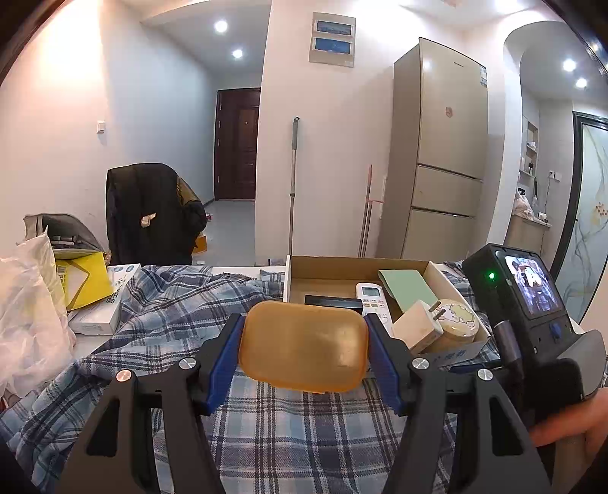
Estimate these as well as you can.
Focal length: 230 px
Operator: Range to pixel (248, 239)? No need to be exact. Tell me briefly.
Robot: In camera coordinates, pixel (248, 239) has a depth of 247 centimeters.
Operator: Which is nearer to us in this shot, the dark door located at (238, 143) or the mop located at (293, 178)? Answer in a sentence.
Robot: Out of the dark door located at (238, 143) and the mop located at (293, 178), closest to the camera is the mop.
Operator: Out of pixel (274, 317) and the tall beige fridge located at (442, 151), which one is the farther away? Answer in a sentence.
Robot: When pixel (274, 317) and the tall beige fridge located at (442, 151) are compared by camera distance, the farther is the tall beige fridge located at (442, 151).
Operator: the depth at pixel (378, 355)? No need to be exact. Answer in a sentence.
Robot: From the viewpoint of this photo, pixel (378, 355) is 9 centimeters away.
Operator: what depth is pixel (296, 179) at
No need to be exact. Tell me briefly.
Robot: The camera's distance to pixel (296, 179) comes out to 158 centimeters.
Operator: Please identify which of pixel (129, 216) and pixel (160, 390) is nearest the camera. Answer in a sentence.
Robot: Looking at pixel (129, 216) and pixel (160, 390), the camera sits closer to pixel (160, 390).
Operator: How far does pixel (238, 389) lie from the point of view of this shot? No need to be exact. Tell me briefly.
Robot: Pixel (238, 389) has a depth from the camera of 19 centimeters.
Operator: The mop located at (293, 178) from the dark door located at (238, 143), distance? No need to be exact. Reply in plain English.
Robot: Straight-line distance, the mop located at (293, 178) to the dark door located at (238, 143): 285 centimeters.
